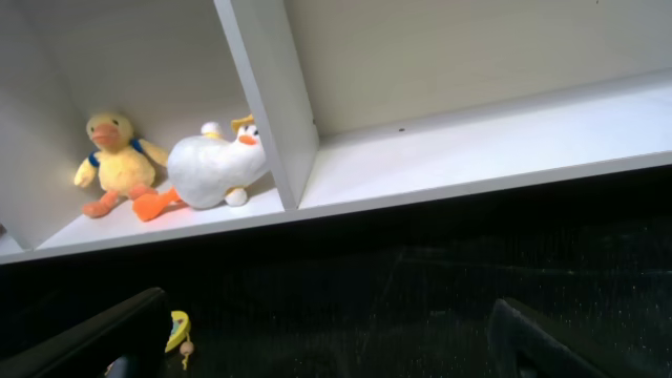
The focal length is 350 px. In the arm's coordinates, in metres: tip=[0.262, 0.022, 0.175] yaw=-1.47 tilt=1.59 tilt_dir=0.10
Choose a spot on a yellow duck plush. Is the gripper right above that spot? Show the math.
Yellow duck plush: pixel (120, 162)
Where the gripper would land: below the picture
Error right in the picture: about -0.288 m
Error up in the picture: about 0.319 m
Picture right, in the arm's axes = (cos(yaw), sin(yaw)) = (cos(-1.47), sin(-1.47)) = (0.101, -0.995)
Picture up, in the arm's axes = (-sin(yaw), cos(yaw)) = (0.995, 0.101)
Move = error right * picture right + error up * picture up = -0.288 * (0.101, -0.995) + 0.319 * (0.995, 0.101) = (0.288, 0.319) m
Goal = tip + move = (0.262, 0.022) + (0.288, 0.319) = (0.550, 0.341) m
Distance to move = sqrt(0.288^2 + 0.319^2) = 0.430 m
Lined up (within 0.02 m)? 0.430 >= 0.02, so no
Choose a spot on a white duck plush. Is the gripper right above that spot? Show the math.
White duck plush: pixel (215, 166)
Where the gripper would land: below the picture
Error right in the picture: about -0.134 m
Error up in the picture: about 0.238 m
Picture right, in the arm's axes = (cos(yaw), sin(yaw)) = (cos(-1.47), sin(-1.47)) = (0.101, -0.995)
Picture up, in the arm's axes = (-sin(yaw), cos(yaw)) = (0.995, 0.101)
Move = error right * picture right + error up * picture up = -0.134 * (0.101, -0.995) + 0.238 * (0.995, 0.101) = (0.223, 0.157) m
Goal = tip + move = (0.262, 0.022) + (0.223, 0.157) = (0.485, 0.179) m
Distance to move = sqrt(0.223^2 + 0.157^2) = 0.273 m
Lined up (within 0.02 m)? 0.273 >= 0.02, so no
